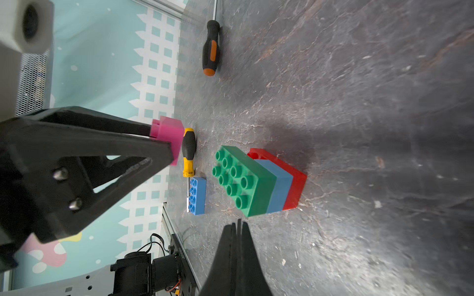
Relative to my gripper, is the long red studded plastic brick @ column 293, row 201 on the left or the right?
Answer: The long red studded plastic brick @ column 293, row 201 lies to the gripper's right.
Please estimate how far the long red studded plastic brick @ column 293, row 201 lies ahead of the gripper tips along its pointing axis.
Answer: In the gripper's forward direction, the gap from the tips to the long red studded plastic brick @ column 293, row 201 measures 1.8 in.
Tool tip moves 3 in along its heading. Still short of the short blue brick @ column 198, row 182 afterwards? True or false?
Answer: True
The short blue brick @ column 198, row 182 sideways from the fingers: how far?
Answer: Relative to the jaws, the side-to-side position of the short blue brick @ column 198, row 182 is 2.7 in to the left.
